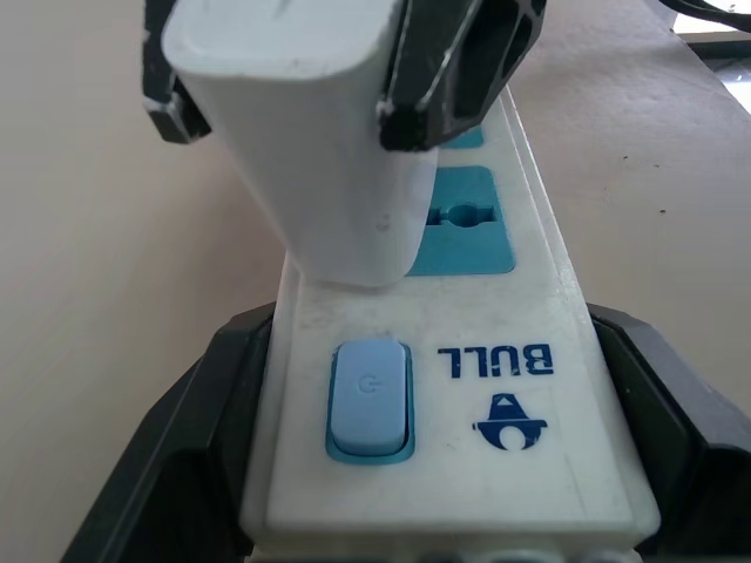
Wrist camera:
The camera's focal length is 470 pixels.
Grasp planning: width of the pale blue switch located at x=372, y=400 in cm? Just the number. 1.2
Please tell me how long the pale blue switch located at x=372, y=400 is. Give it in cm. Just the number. 1.9
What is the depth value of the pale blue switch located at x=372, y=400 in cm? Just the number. 7.2
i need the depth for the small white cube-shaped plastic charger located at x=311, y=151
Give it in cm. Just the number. 5.5
